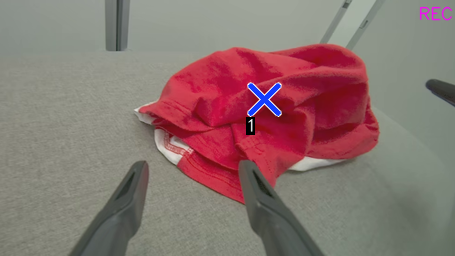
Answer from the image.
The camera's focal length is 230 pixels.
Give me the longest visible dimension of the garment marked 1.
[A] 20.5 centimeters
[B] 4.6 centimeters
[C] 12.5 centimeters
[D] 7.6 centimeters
A
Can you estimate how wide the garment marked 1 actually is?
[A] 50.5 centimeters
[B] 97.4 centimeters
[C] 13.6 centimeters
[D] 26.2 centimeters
C
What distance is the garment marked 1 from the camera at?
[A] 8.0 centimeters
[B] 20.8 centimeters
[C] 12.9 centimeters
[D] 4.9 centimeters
B
